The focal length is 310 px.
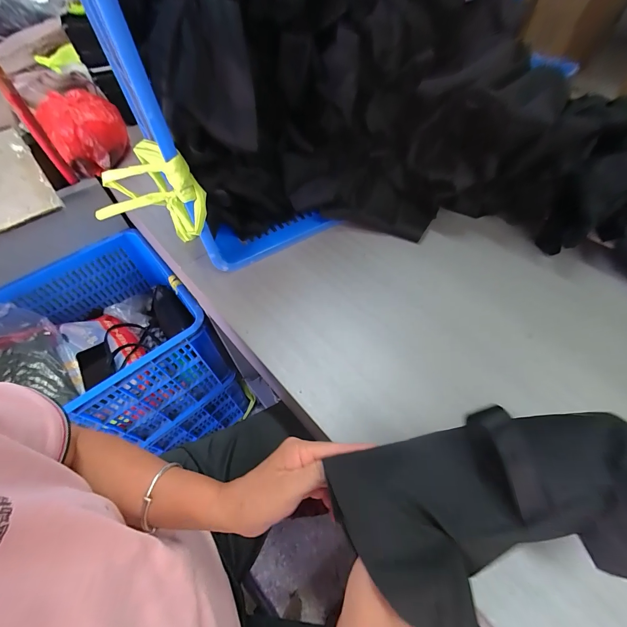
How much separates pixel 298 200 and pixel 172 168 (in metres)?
0.240

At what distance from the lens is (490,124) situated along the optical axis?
0.453 metres

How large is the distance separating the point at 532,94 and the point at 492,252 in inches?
8.99

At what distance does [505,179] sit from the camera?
0.513 meters

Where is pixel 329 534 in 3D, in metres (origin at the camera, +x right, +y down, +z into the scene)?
(0.047, 0.644, 0.888)

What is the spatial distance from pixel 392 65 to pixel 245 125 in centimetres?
28.8

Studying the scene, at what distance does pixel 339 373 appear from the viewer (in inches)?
17.44

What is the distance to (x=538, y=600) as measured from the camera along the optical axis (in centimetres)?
30.4

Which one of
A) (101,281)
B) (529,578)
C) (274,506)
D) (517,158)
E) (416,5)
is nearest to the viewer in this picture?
(274,506)

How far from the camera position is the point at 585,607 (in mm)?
302

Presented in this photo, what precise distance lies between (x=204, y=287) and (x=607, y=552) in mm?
571

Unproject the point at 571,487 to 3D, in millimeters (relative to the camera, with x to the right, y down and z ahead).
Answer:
(197, 133, 234)

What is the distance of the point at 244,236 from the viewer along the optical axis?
56.3cm

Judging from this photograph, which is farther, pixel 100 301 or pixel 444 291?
pixel 100 301

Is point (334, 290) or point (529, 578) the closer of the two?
point (529, 578)

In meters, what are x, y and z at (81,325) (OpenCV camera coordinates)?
(-0.630, 0.034, 0.828)

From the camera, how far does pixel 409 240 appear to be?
57.9cm

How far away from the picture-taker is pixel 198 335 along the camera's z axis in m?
0.678

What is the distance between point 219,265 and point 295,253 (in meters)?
0.142

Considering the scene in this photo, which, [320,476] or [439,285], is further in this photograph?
[439,285]

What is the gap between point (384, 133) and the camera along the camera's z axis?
0.559 m

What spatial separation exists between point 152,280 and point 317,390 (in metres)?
0.707

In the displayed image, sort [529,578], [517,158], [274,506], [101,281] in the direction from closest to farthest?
1. [274,506]
2. [529,578]
3. [517,158]
4. [101,281]
